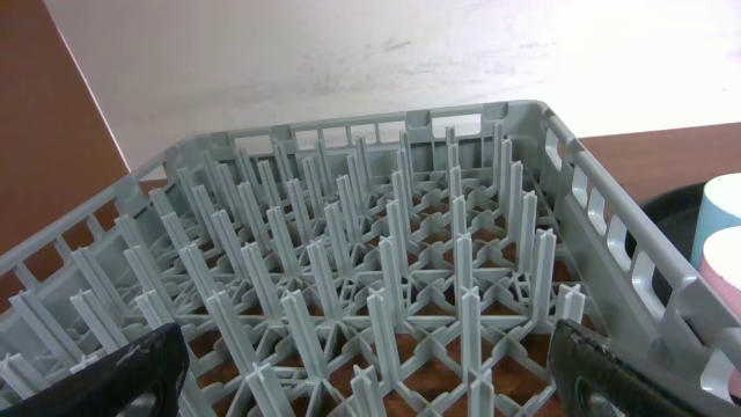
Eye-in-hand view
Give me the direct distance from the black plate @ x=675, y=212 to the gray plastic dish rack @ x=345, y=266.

34.0cm.

